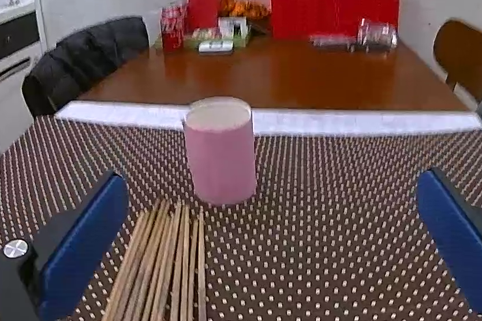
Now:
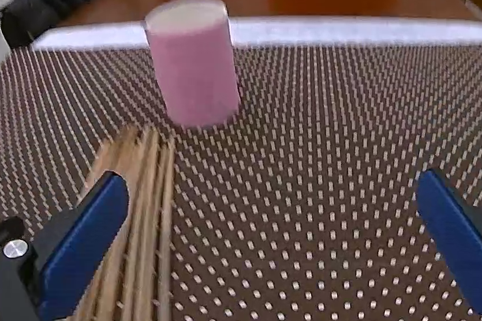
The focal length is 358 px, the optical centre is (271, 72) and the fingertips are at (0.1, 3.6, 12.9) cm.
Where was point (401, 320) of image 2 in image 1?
out of view
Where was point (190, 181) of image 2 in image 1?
[219, 249]
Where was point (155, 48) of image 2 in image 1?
[190, 138]
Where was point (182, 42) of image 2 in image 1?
[217, 137]
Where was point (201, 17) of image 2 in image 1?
[231, 116]
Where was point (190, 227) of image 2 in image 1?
[221, 285]
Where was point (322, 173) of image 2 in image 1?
[326, 244]
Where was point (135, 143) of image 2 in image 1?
[168, 215]
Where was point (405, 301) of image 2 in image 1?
out of view
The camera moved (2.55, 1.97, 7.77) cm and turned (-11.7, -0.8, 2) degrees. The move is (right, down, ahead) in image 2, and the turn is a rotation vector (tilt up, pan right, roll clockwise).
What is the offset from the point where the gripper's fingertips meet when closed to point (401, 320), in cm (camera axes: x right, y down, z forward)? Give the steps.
In image 1: out of view, so can't triangulate
Estimated depth ≈ 17.7 cm
Right of the camera ≈ 8.3 cm
Down from the camera ≈ 15.9 cm
From the fingertips = (right, down, depth) − fingertips = (8.3, 15.9, 17.7) − (0.1, 3.6, 12.9) = (8.2, 12.3, 4.8) cm
Between the fingers? no
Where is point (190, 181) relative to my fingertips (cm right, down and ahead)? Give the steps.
In image 1: (219, 249)
Lens distortion: large, but it has little effect on this depth
With the camera's turn undone = (219, 249) rotated by (11.7, 0.8, -2) degrees = (232, 167)
Parallax in x = 232 − 190 = 42 px
Pixels from centre = 232 − 271 = -39 px
Depth = (focal length × move right − pixels from centre × move ahead) / parallax = (358 × 2.55 − (-39) × 7.77) / 42 = (912.9 − (-303.03)) / 42 = 1215.93 / 42 = 29.0 cm
Right of the camera ≈ -7.0 cm
Down from the camera ≈ 9.3 cm
From the fingertips = (right, down, depth) − fingertips = (-7.0, 9.3, 29.0) − (0.1, 3.6, 12.9) = (-7.1, 5.7, 16.1) cm
Between the fingers? no
